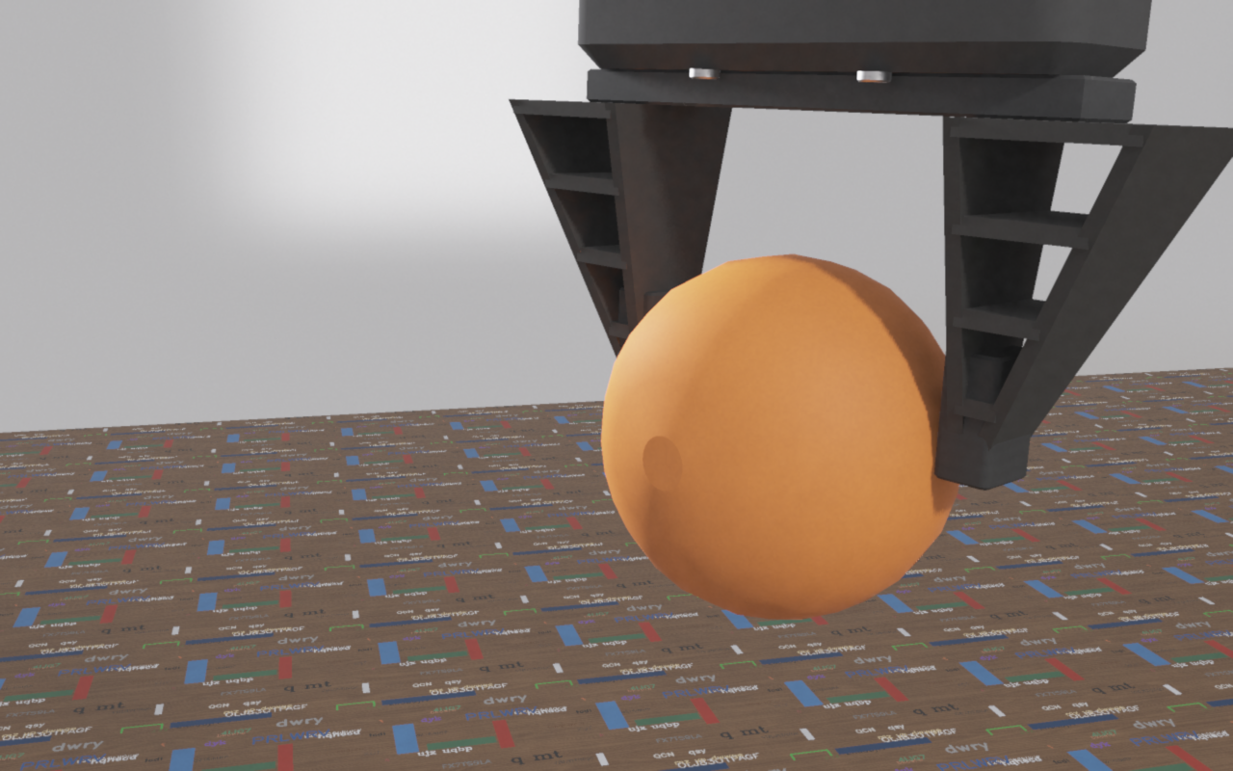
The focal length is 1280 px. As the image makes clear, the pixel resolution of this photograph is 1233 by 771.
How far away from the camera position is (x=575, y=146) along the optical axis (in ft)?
0.81

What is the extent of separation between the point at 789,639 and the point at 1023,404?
243.1 centimetres

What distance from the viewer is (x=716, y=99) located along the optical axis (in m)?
0.21

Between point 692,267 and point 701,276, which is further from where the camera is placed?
point 692,267

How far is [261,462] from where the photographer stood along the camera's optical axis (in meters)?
3.81

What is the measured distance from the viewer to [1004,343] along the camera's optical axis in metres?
0.19

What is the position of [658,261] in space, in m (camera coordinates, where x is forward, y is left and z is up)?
(0.235, -0.008, 0.023)

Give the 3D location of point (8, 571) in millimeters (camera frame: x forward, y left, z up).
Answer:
(2899, 1379, -423)

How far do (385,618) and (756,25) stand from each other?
2.55m

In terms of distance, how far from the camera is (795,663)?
95.83 inches

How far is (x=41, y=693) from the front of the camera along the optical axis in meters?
2.30

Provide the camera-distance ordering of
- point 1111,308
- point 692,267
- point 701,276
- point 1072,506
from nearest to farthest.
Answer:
point 1111,308 < point 701,276 < point 692,267 < point 1072,506

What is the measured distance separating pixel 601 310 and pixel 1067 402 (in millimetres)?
4677

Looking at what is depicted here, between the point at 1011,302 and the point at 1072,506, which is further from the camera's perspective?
the point at 1072,506

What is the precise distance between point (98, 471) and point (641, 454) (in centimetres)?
381.4

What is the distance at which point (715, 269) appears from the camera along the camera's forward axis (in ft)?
0.69

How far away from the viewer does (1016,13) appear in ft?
0.55

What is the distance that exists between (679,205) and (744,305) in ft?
0.15

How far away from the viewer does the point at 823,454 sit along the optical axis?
18.6cm

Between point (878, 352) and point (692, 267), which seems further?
point (692, 267)

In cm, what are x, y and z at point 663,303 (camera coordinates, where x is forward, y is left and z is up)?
(21.1, -0.8, 1.4)

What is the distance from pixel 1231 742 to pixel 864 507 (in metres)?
2.26

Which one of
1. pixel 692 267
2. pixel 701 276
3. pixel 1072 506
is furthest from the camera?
pixel 1072 506
